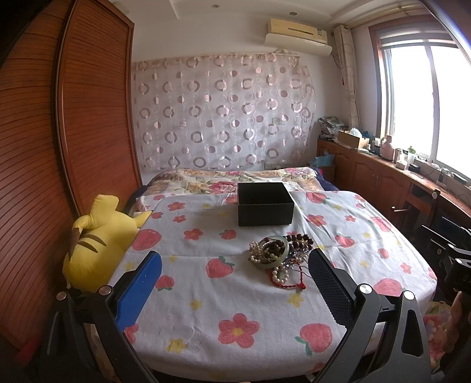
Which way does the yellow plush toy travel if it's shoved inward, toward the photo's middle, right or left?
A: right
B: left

A

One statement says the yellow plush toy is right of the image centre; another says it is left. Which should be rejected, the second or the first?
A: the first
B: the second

A

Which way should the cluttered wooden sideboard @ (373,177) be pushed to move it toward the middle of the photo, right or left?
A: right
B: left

B

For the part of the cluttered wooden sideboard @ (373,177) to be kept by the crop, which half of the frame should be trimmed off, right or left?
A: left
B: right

A

